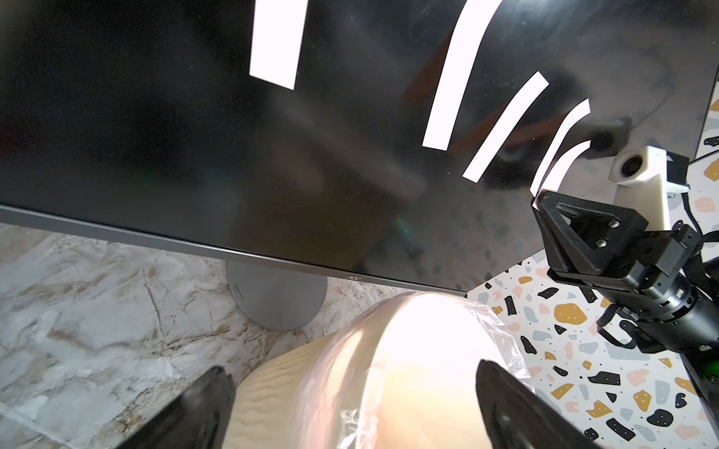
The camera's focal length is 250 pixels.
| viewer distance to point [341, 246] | 10 in |
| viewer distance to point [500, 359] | 11 in |
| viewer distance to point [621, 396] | 22 in |
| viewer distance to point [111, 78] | 5 in |
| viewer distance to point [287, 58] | 5 in |
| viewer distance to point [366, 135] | 7 in |
